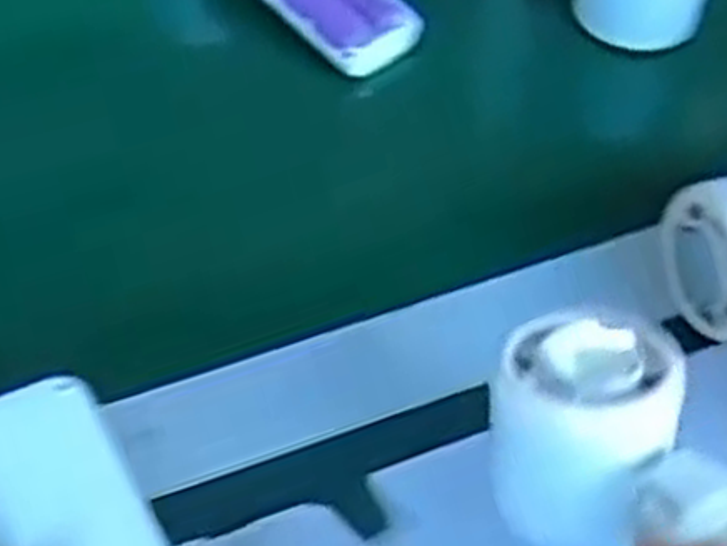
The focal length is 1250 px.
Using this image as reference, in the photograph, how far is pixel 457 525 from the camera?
1.287 feet

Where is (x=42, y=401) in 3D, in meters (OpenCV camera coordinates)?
(-0.094, 0.038, 0.366)

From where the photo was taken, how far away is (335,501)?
1.323ft

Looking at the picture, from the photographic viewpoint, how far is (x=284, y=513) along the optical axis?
0.40 metres

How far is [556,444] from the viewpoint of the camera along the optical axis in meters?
0.36

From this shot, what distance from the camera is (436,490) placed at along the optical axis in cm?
40.0

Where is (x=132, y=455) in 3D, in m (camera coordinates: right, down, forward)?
(-0.076, 0.060, 0.410)

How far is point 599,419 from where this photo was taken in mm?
357

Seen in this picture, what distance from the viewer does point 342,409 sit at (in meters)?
0.42

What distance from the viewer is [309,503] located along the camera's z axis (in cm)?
40.4

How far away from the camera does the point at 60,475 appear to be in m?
0.36
